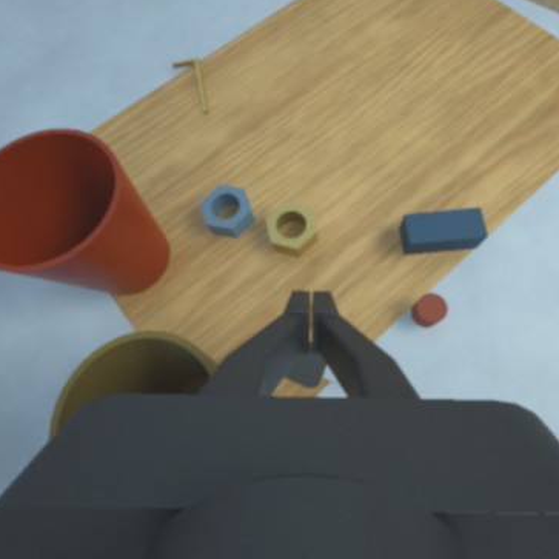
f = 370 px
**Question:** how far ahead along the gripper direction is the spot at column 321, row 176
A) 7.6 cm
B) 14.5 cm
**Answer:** B)

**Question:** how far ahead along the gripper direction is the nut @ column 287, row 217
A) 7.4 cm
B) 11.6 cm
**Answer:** B)

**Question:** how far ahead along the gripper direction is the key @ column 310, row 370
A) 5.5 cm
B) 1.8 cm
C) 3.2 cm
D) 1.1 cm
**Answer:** A)

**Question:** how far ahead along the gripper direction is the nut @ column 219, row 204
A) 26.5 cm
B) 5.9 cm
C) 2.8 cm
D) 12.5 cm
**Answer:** D)

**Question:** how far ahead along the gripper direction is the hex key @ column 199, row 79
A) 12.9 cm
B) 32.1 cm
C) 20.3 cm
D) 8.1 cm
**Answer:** C)

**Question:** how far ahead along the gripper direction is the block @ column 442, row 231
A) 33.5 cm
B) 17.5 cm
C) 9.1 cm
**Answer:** C)

